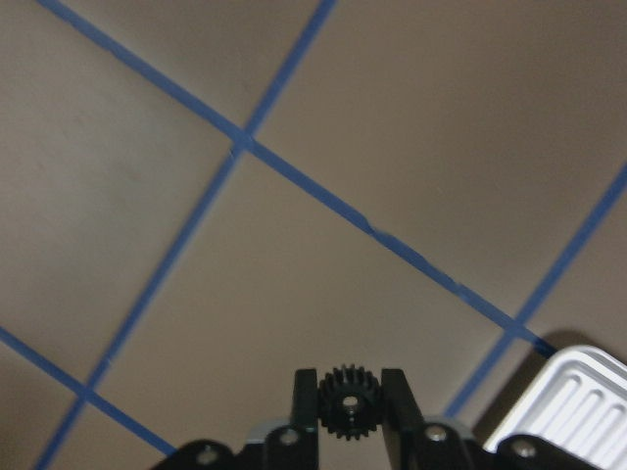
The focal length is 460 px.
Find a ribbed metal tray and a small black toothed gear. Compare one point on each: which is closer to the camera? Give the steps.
Ribbed metal tray: at (573, 405), depth ≈ 33.6 cm
Small black toothed gear: at (349, 391), depth ≈ 13.8 cm
Depths: 13.8 < 33.6
Closer: small black toothed gear
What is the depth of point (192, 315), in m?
0.356
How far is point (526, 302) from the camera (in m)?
0.333
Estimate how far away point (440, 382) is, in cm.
34.6
